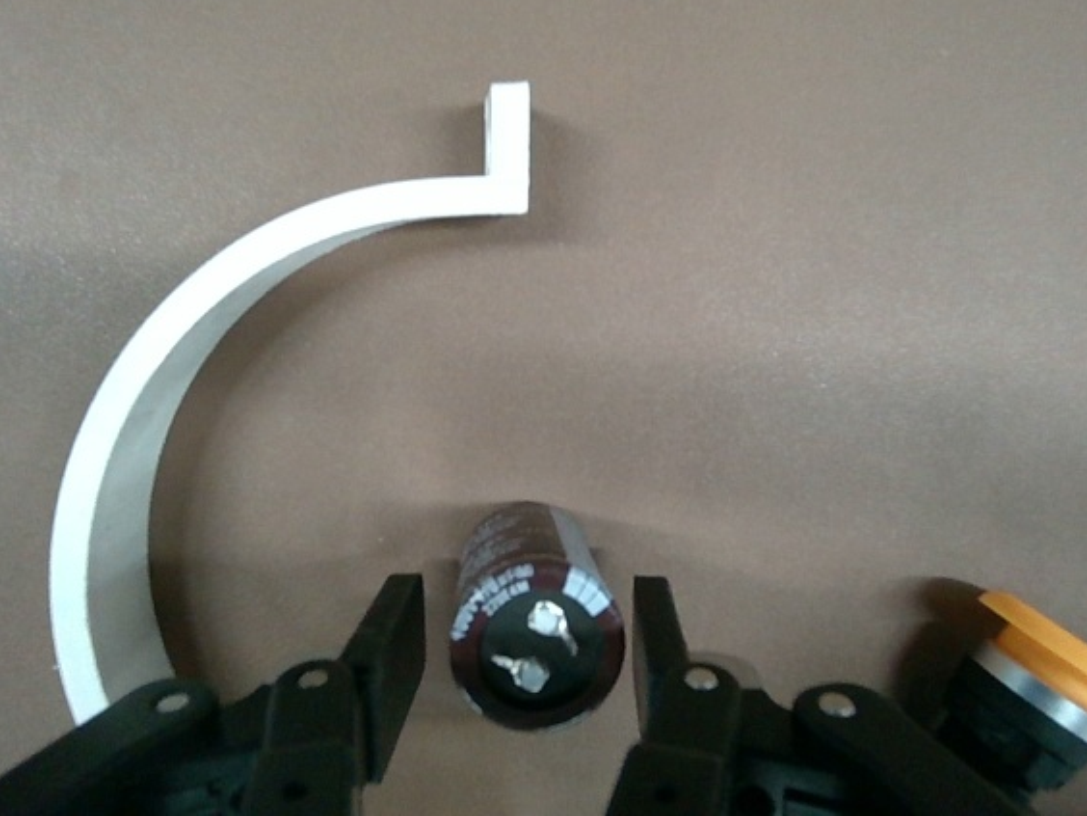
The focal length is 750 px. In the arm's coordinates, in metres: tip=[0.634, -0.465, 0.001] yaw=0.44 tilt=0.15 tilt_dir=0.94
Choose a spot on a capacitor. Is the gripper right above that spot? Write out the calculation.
Capacitor: pixel (529, 608)
Spot straight below the gripper: (525, 644)
Gap right in the picture ≈ -0.001 m
Gap up in the picture ≈ 0.023 m
Picture right, in the arm's axes = (cos(yaw), sin(yaw)) = (cos(0.44), sin(0.44)) = (0.905, 0.426)
Picture up, in the arm's axes = (-sin(yaw), cos(yaw)) = (-0.426, 0.905)
Move = gap right · picture right + gap up · picture up = -0.001 · (0.905, 0.426) + 0.023 · (-0.426, 0.905) = (-0.011, 0.020) m
New position = tip + move = (0.634, -0.465) + (-0.011, 0.020) = (0.623, -0.445) m
Length of the move = √((-0.011)² + 0.020²) = 0.023 m
Lined up (within 0.02 m)? 0.023 ≥ 0.02, so no
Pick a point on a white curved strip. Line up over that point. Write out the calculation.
White curved strip: pixel (164, 373)
Spot straight below the gripper: (525, 644)
Gap right in the picture ≈ -0.068 m
Gap up in the picture ≈ 0.062 m
Picture right, in the arm's axes = (cos(yaw), sin(yaw)) = (cos(0.44), sin(0.44)) = (0.905, 0.426)
Picture up, in the arm's axes = (-sin(yaw), cos(yaw)) = (-0.426, 0.905)
Move = gap right · picture right + gap up · picture up = -0.068 · (0.905, 0.426) + 0.062 · (-0.426, 0.905) = (-0.088, 0.027) m
New position = tip + move = (0.634, -0.465) + (-0.088, 0.027) = (0.546, -0.438) m
Length of the move = √((-0.088)² + 0.027²) = 0.092 m
Lined up to begin with (within 0.02 m)? 0.092 ≥ 0.02, so no
